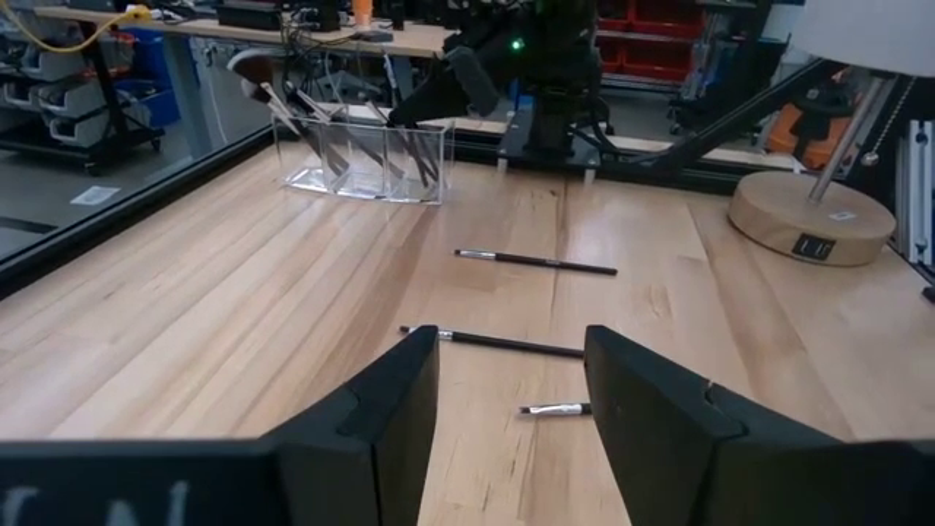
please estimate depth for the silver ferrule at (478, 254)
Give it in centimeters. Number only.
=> 42
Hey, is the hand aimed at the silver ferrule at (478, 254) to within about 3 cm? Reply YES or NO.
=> NO.
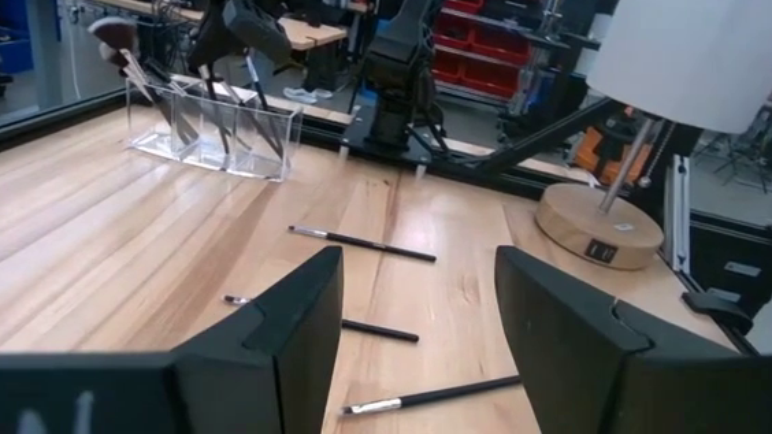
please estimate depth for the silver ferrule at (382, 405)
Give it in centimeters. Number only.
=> 26
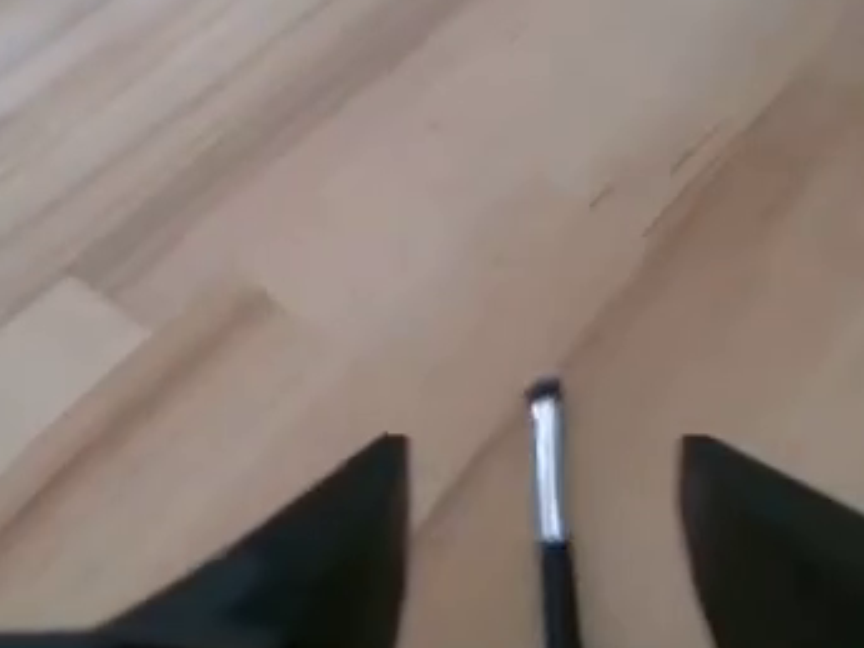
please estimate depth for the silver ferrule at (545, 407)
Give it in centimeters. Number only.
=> 17
